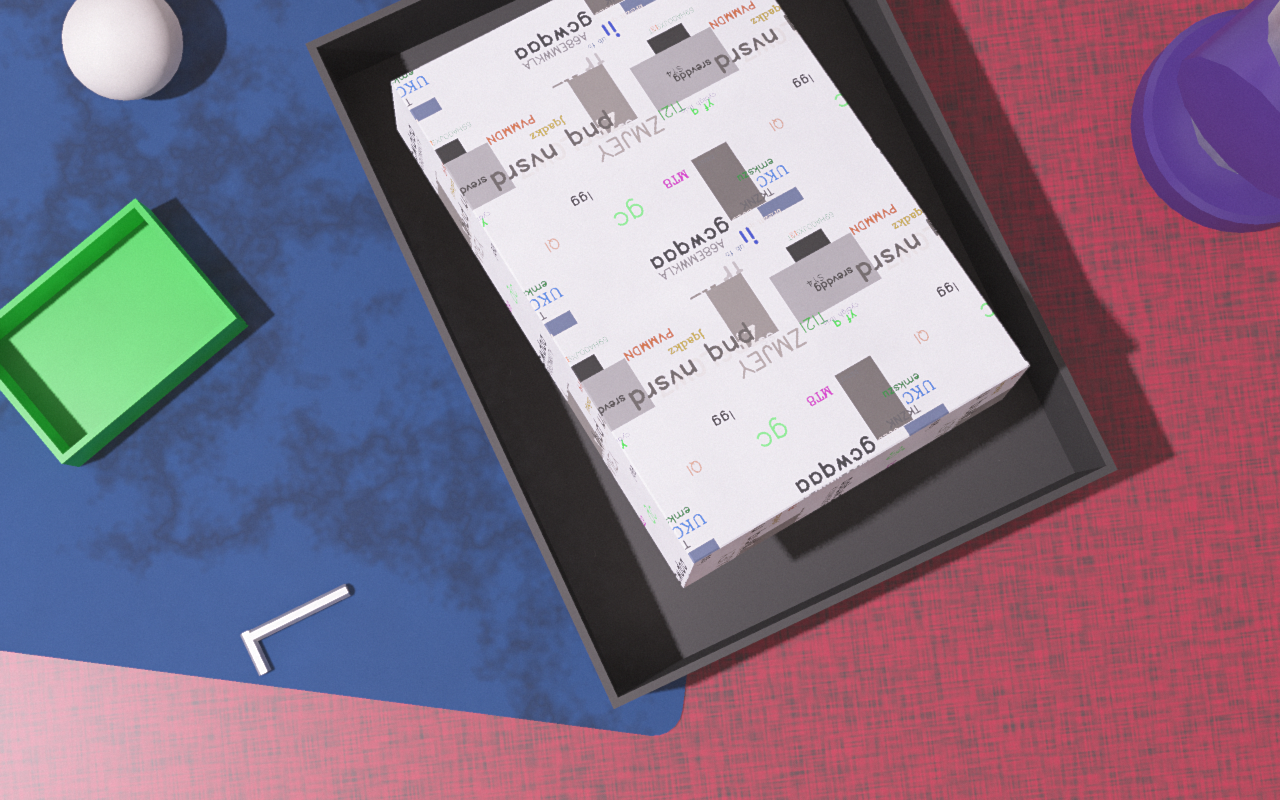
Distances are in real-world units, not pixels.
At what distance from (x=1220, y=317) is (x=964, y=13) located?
234 mm

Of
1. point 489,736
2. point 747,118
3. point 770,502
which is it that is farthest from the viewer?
point 489,736

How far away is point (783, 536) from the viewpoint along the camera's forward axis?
106.9 cm

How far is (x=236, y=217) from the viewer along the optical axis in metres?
1.088

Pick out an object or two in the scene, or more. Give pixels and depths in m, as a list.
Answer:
- hex key [287,621]: 1.060 m
- ball [122,46]: 1.032 m

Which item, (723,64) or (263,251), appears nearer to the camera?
(723,64)

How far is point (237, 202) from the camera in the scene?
3.573 feet

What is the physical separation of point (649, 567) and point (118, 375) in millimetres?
327

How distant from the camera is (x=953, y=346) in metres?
0.949

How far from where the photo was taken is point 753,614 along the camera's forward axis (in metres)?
1.065

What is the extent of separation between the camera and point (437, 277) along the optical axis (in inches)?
42.61

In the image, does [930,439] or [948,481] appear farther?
[948,481]

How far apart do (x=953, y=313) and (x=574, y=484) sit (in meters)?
0.249

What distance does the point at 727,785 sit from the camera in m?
1.060

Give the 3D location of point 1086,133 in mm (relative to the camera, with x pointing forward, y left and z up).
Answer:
(1096, -263, 157)

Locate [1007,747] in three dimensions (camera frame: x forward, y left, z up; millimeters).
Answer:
(1063, -210, -199)

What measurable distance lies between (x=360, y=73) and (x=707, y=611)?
37.5 centimetres

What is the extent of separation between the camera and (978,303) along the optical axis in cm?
95.8
